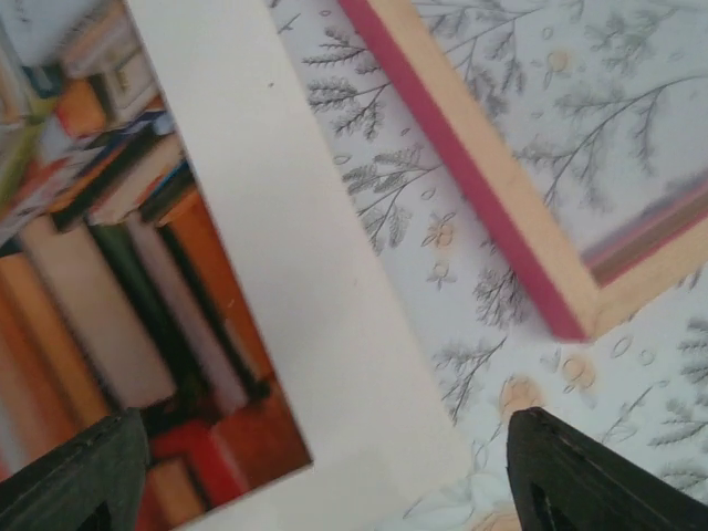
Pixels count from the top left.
Q: Please report the distance between the lens and the spot at pixel (387,73). (Unit: centimetres) Digits only.
A: 19.7
Q: Please report the distance between the lens and the spot at pixel (428,300). (Unit: centimetres) Digits only.
A: 18.7
Q: Please report the distance between the lens and the spot at pixel (233,289). (Unit: centimetres) Digits only.
A: 17.0
Q: Please report the distance between the lens and the spot at pixel (216,322). (Unit: centimetres) Digits only.
A: 16.7
Q: Please report the distance between the lens and the spot at pixel (163,420). (Unit: centimetres) Digits only.
A: 15.9
Q: Please report the distance between the lens and the spot at pixel (103,69). (Unit: centimetres) Digits only.
A: 17.3
Q: For this image, determine the depth of the spot at pixel (389,314). (Unit: centimetres) Digits only.
A: 18.4
